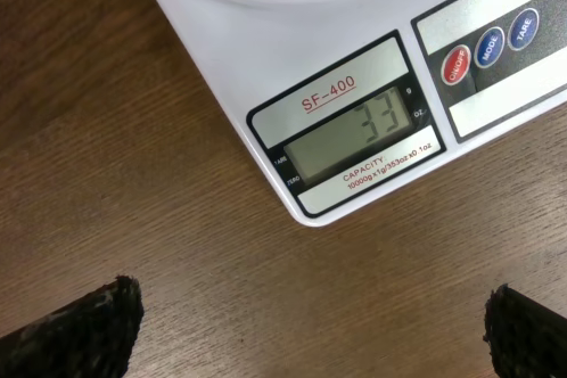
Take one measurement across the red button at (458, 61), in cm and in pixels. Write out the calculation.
Actual span ≈ 1.6 cm
Opposite edges: (445, 83), (467, 47)
Span in pixels = √((467 − 445)² + (83 − 47)²) = 42 px
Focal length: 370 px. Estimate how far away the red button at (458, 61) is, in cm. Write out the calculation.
Distance from the camera = focal length × actual span ÷ span in pixels = 370 × 1.6 ÷ 42 = 14.1 cm
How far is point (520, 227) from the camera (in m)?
0.190
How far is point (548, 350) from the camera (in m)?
0.074
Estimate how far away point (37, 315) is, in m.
0.194
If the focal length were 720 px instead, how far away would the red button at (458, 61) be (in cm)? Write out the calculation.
Distance from the camera = focal length × actual span ÷ span in pixels = 720 × 1.6 ÷ 42 = 27.4 cm
